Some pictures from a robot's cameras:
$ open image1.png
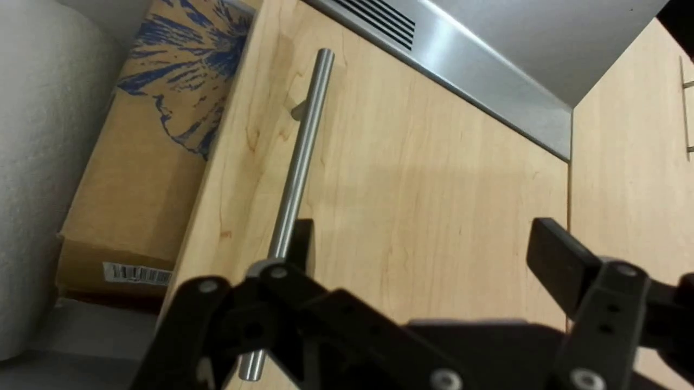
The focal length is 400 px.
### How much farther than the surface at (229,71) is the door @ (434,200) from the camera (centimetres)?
5.4

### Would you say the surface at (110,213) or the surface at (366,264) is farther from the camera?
surface at (366,264)

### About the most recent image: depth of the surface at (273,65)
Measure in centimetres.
27.0

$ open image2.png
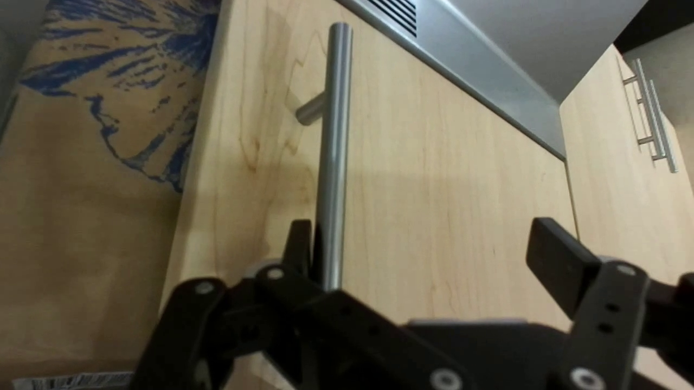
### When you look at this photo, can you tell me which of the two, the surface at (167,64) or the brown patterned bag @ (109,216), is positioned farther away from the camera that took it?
surface at (167,64)

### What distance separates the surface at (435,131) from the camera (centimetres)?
27.2

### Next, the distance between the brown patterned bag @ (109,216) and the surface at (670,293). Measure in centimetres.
18.7

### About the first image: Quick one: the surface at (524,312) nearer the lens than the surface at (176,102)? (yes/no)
no

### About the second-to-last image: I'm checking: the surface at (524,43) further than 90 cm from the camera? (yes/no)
no

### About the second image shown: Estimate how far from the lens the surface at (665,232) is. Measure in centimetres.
65.8

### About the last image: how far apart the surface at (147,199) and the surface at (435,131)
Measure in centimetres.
18.5

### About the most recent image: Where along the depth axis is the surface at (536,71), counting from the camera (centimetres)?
39.6

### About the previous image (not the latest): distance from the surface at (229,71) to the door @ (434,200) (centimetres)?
18.6

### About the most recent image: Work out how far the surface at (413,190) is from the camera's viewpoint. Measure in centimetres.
23.9

